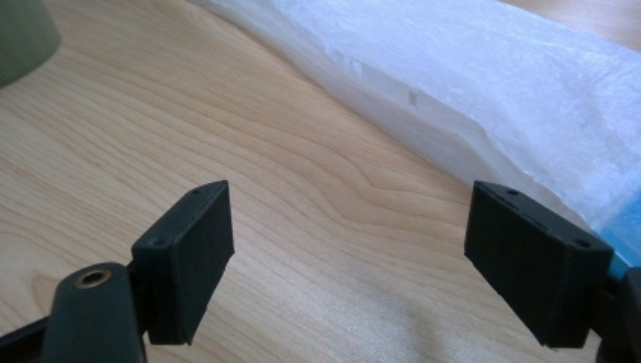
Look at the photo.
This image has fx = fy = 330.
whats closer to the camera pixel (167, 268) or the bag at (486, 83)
pixel (167, 268)
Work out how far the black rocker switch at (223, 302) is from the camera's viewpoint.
I'd need a view that shows the black rocker switch, and this one doesn't.
